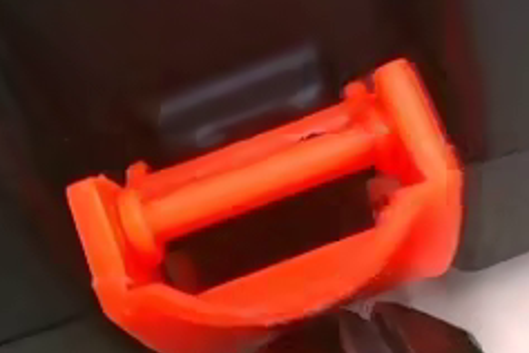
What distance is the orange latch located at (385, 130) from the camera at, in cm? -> approximately 7 cm
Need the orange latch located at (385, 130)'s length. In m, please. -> approximately 0.03 m
